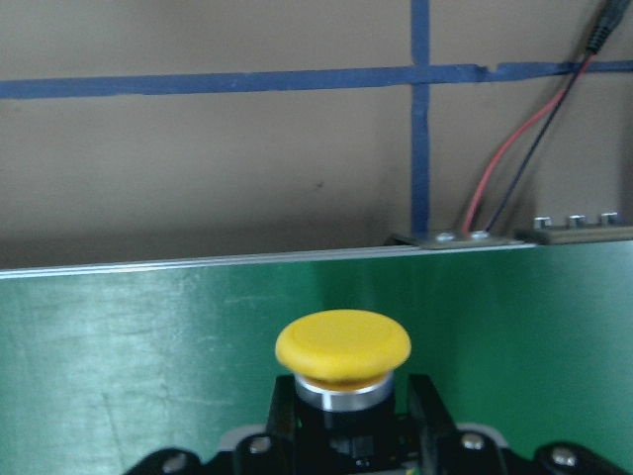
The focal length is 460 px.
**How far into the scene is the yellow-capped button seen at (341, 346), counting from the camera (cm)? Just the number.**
14.2

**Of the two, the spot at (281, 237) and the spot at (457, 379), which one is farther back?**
spot at (281, 237)

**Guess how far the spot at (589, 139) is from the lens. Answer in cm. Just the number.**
25.5

